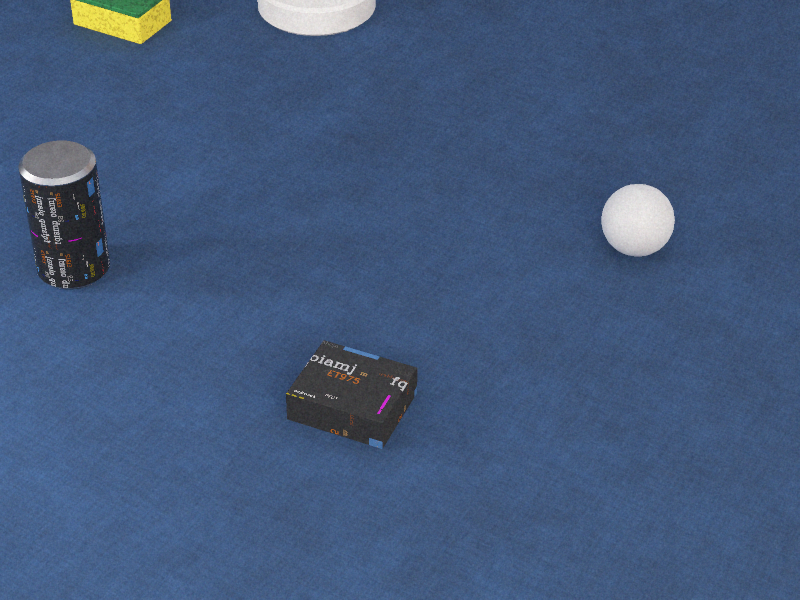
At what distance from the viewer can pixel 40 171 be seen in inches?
53.17

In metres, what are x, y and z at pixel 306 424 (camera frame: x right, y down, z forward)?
(-0.076, 0.102, 1.287)

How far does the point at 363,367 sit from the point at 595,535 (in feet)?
0.783

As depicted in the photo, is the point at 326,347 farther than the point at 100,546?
Yes

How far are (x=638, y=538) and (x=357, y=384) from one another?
0.258m

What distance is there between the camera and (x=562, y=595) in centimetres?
115.5

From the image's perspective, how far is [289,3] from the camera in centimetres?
175.2

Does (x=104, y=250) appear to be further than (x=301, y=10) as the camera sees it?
No

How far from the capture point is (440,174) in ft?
5.127

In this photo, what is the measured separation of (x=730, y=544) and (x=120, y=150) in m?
0.743

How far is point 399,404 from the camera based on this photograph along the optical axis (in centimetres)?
127.9

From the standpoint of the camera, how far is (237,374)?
133.6 cm

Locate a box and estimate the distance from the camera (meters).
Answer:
(352, 394), 1.274 meters

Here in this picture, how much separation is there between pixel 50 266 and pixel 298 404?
285 mm

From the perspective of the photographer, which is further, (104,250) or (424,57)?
(424,57)

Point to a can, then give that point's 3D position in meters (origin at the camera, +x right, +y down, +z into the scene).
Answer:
(65, 214), at (-0.289, -0.074, 1.363)

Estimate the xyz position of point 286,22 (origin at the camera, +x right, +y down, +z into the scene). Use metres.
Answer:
(-0.127, -0.310, 1.760)

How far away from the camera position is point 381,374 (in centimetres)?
129.2

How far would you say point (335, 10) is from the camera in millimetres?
1747
